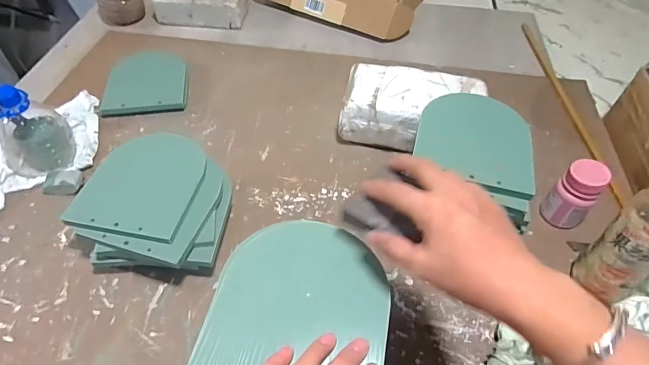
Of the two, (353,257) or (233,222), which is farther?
(233,222)

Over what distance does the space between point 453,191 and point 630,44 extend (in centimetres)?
103.9

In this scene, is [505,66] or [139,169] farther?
[505,66]

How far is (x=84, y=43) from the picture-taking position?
0.971m

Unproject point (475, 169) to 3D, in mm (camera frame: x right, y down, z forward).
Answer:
(190, -17, 513)

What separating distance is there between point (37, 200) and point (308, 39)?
2.114 feet

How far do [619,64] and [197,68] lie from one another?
3.205ft

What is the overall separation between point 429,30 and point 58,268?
0.921 meters

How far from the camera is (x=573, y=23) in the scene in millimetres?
1086

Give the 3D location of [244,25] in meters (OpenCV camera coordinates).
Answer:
(-0.197, -0.388, 1.003)

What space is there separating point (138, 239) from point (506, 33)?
3.186 ft

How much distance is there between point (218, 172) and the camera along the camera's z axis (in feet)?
1.919

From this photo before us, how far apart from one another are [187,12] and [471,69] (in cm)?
67.3

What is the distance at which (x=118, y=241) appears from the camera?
1.691 ft

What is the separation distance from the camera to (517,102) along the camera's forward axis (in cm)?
83.6

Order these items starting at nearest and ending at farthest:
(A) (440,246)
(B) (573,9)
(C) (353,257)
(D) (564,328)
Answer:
1. (D) (564,328)
2. (A) (440,246)
3. (C) (353,257)
4. (B) (573,9)

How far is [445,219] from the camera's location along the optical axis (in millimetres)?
293

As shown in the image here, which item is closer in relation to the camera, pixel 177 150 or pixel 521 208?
pixel 521 208

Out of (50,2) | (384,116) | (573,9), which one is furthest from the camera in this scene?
(50,2)

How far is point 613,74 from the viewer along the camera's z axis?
3.128ft

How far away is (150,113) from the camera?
30.44 inches

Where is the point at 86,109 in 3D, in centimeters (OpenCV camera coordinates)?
(-44.6, -13.7, 76.0)

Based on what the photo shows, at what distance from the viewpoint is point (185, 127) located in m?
0.752
